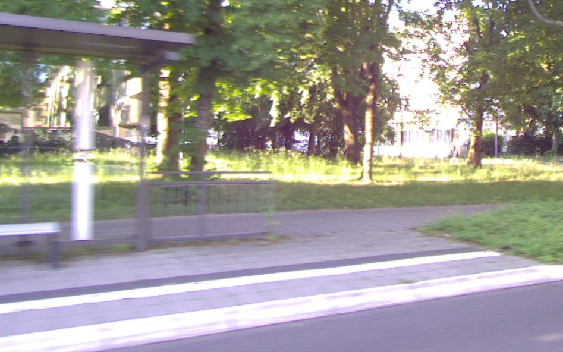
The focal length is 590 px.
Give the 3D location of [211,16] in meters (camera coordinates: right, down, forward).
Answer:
(-1.32, -2.93, 11.18)

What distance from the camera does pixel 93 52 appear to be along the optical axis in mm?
7179

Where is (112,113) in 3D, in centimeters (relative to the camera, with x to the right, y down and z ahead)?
(-1081, -393, 3870)

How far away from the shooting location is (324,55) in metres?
12.9

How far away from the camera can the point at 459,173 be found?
66.7 ft

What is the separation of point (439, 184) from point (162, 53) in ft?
38.1

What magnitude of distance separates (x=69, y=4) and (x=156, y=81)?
4.71 meters

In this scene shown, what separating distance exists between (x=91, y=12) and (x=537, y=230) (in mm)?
7497

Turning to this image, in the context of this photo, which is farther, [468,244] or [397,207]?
[397,207]

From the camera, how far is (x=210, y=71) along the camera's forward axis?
11889 millimetres

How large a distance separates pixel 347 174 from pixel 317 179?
2996 mm

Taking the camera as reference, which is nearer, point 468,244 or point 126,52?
point 126,52

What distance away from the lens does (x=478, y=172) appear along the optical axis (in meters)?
20.8

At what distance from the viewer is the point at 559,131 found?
2062 inches

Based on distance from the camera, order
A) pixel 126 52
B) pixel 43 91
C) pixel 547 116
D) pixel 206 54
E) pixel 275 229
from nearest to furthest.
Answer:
pixel 126 52 < pixel 275 229 < pixel 206 54 < pixel 43 91 < pixel 547 116

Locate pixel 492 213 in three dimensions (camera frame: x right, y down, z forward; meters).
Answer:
(3.45, 0.59, 9.34)

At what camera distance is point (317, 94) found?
3600 cm

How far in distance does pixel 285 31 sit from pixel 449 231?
392 centimetres

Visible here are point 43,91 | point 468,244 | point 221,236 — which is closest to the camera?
point 468,244

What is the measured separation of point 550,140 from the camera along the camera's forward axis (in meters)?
47.4

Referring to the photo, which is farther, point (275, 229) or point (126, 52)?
point (275, 229)

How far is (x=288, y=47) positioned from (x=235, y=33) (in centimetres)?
450

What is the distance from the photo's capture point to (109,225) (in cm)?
904
